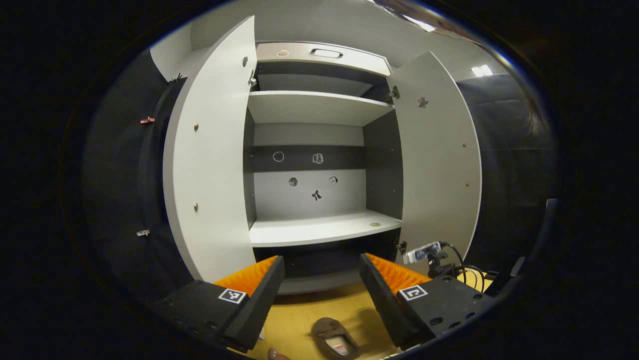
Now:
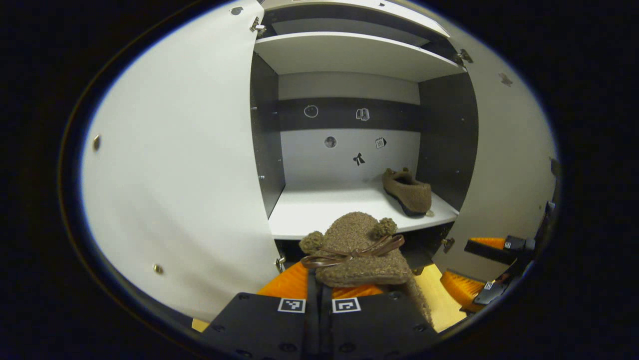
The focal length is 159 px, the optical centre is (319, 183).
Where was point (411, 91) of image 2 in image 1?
[357, 135]
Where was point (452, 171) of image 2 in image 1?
[392, 192]
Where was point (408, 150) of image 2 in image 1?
[356, 185]
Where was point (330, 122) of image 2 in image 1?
[293, 165]
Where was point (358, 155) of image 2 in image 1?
[316, 191]
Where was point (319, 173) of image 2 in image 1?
[284, 207]
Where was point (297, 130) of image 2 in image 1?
[267, 171]
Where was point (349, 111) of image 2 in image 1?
[307, 156]
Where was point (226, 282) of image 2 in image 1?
[222, 255]
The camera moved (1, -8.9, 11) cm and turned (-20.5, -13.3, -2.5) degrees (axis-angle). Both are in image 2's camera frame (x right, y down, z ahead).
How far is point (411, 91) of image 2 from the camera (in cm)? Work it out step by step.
Same point in image 1: (357, 135)
Lens distortion: too large to triangulate
Depth by eye ~ 40.8 cm
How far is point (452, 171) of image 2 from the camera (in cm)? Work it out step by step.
Same point in image 1: (392, 192)
Lens distortion: too large to triangulate
Depth by eye ~ 32.7 cm
